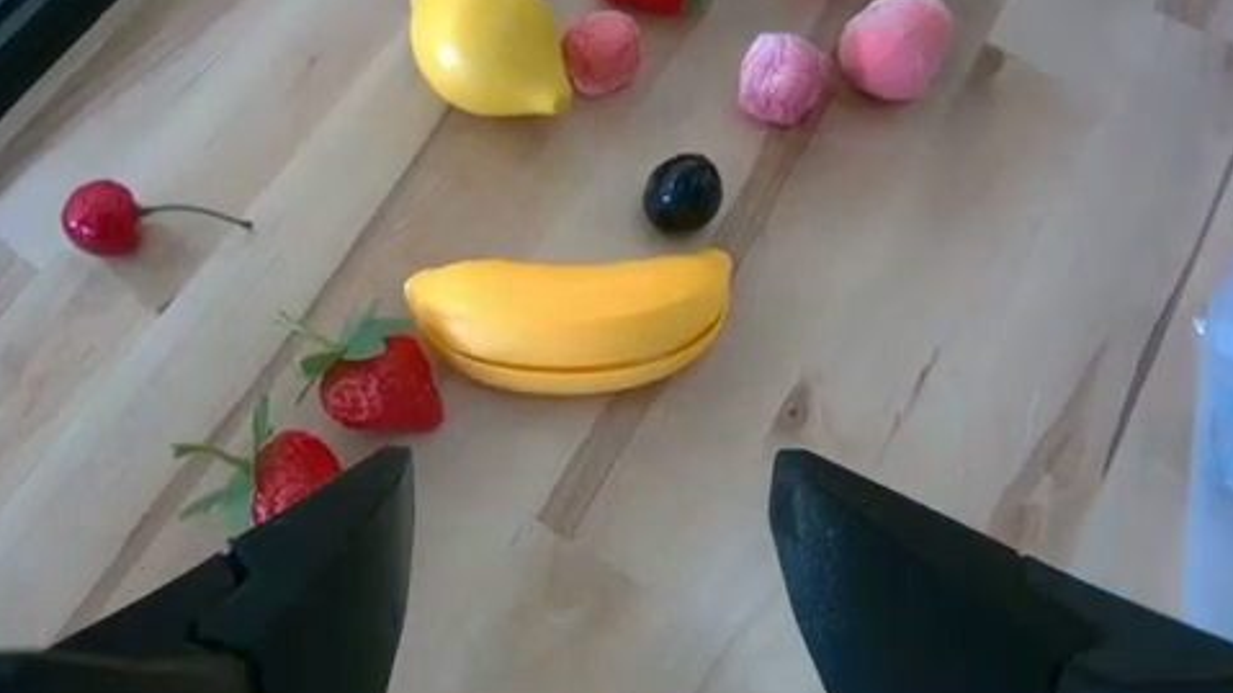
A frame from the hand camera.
Tell me the actual length of the banana.
Options: 4.0 cm | 8.7 cm | 19.1 cm | 41.7 cm
8.7 cm
How much jaw opening does the dark berry at <686, 186> require?
2.3 cm.
Confirm or deny: the banana is wider than 7 cm.
Options: No | Yes
No
